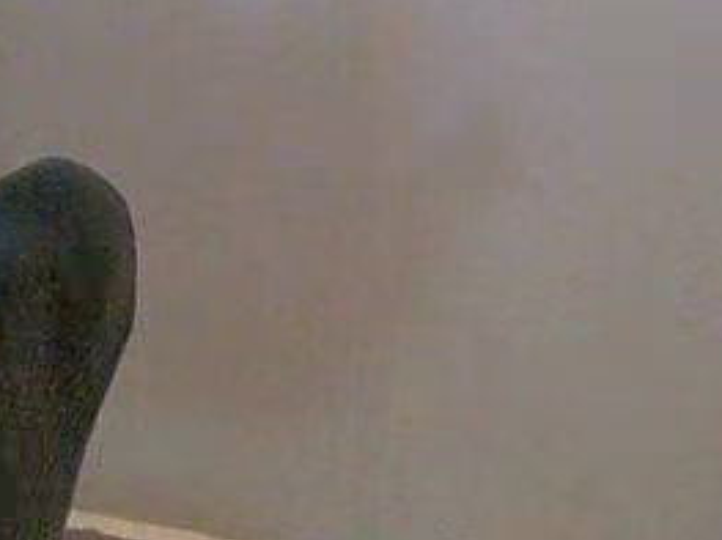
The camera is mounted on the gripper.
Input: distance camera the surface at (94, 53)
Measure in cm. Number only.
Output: 48.4
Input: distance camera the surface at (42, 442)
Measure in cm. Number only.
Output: 8.1
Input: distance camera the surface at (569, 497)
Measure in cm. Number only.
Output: 69.9
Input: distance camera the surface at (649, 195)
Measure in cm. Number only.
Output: 48.4
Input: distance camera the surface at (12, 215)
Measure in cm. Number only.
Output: 8.7
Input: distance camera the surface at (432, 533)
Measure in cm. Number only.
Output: 76.7
